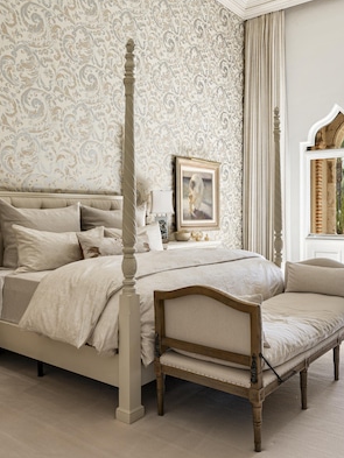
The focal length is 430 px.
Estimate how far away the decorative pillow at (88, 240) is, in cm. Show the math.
Edges: (89, 229), (97, 256)
Physical size ≈ 22.0 cm
Apparent size = sqrt((97 - 89)^2 + (256 - 229)^2) = 28 px
Distance from the camera = focal length * physical size / apparent size = 430 * 22.0 / 28 = 337.9 cm
